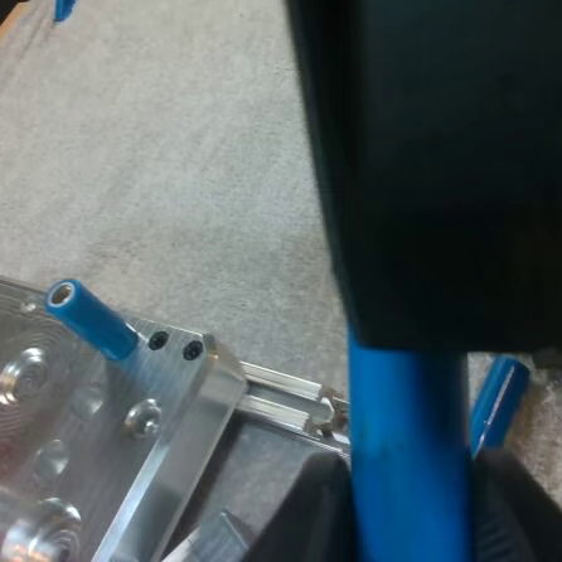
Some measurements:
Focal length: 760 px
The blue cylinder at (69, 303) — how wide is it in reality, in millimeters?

roughly 18 mm

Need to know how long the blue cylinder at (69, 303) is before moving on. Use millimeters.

roughly 49 mm

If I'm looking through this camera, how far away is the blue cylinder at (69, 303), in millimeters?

roughly 338 mm

